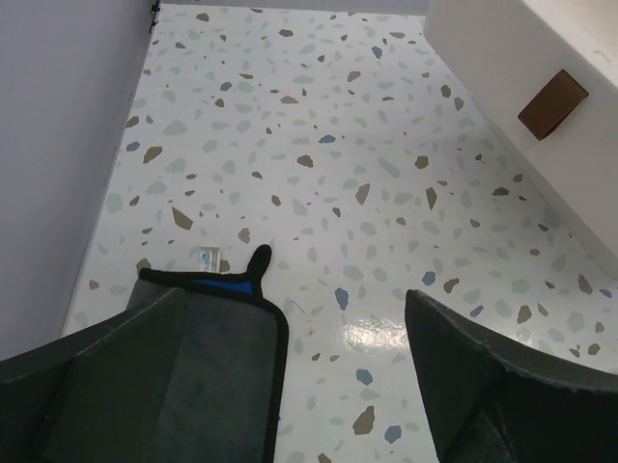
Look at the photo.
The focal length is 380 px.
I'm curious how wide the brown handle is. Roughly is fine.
2cm
